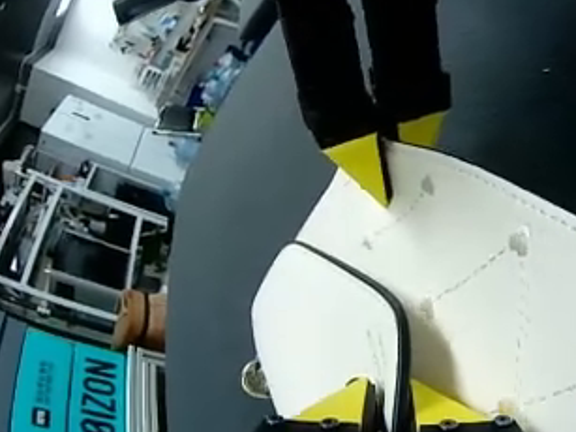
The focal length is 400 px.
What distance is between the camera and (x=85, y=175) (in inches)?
156.77

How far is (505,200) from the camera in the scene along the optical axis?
0.097 metres

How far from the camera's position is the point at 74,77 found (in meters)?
4.628

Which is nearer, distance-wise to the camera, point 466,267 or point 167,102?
point 466,267

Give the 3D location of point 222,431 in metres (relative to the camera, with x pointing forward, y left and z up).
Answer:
(0.303, 0.066, -0.179)

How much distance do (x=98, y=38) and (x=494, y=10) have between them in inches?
231.99

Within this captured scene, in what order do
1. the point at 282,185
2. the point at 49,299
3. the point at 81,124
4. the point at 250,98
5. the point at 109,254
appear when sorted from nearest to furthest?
the point at 282,185 → the point at 250,98 → the point at 49,299 → the point at 109,254 → the point at 81,124

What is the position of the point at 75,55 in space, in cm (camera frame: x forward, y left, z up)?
(480.0, 318.0, 226.9)

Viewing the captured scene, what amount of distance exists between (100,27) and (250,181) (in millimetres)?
5652

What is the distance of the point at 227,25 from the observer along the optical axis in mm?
4399

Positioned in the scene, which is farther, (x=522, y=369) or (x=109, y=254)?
(x=109, y=254)

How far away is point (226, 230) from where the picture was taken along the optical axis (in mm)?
435

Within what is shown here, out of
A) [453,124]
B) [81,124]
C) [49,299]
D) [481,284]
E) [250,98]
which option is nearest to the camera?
[481,284]

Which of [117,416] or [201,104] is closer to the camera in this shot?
[117,416]

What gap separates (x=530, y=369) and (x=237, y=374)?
264 millimetres

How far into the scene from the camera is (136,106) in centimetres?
482.0

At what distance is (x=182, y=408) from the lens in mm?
411

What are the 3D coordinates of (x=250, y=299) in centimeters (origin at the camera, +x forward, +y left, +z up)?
(32.1, 3.2, -6.7)

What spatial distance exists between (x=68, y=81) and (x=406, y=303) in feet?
18.647

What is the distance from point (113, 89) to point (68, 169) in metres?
1.415

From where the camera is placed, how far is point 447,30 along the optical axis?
0.699 ft

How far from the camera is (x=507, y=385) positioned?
81mm

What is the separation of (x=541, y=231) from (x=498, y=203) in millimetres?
19
